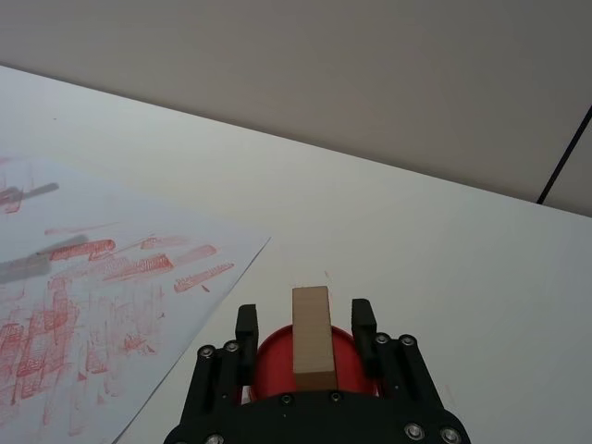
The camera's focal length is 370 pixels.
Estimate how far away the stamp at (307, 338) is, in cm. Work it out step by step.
Real size ≈ 1.6 cm
Edge pixels: (292, 340), (332, 336)
Apparent size = √((332 − 292)² + (340 − 336)²) = 40 px
Depth = focal length × real size ÷ apparent size = 370 × 1.6 ÷ 40 = 14.8 cm
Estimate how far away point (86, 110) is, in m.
0.44
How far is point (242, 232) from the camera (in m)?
0.29
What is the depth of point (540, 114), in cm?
28.5
